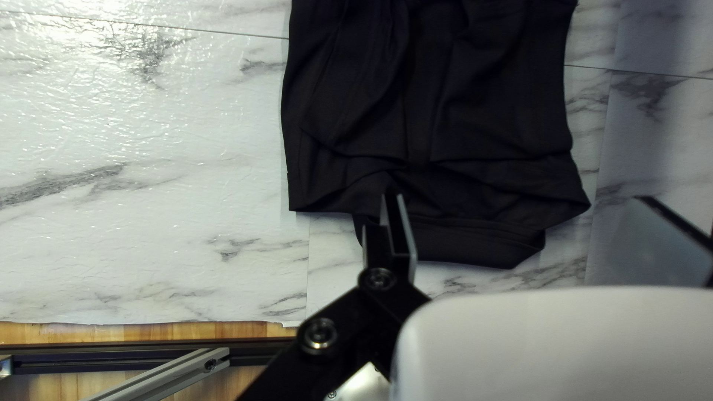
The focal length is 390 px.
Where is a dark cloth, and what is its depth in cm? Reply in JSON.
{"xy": [424, 116], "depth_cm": 37.4}
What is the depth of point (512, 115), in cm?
38.0
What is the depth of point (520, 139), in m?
0.378
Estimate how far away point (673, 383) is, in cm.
6.2
